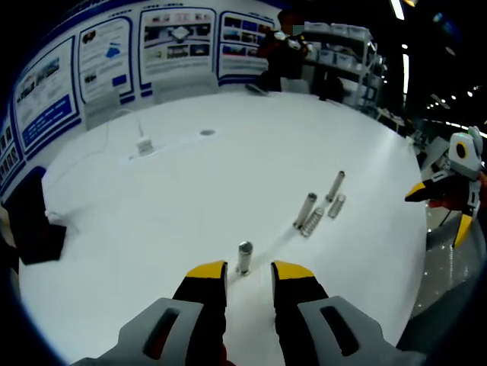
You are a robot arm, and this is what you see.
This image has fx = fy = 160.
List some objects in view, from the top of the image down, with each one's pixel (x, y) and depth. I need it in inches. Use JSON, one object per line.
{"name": "white chair", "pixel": [300, 86], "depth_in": 49.3}
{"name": "white chair", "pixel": [165, 90], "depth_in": 28.2}
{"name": "white power adapter", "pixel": [144, 146], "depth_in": 11.8}
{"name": "silver metal cylinder", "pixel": [340, 177], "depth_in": 8.4}
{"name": "silver metal cylinder", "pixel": [311, 198], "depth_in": 6.6}
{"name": "silver metal cylinder", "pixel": [337, 205], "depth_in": 9.1}
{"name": "silver metal cylinder", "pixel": [311, 223], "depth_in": 8.2}
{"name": "silver metal cylinder", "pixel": [246, 248], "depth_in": 4.8}

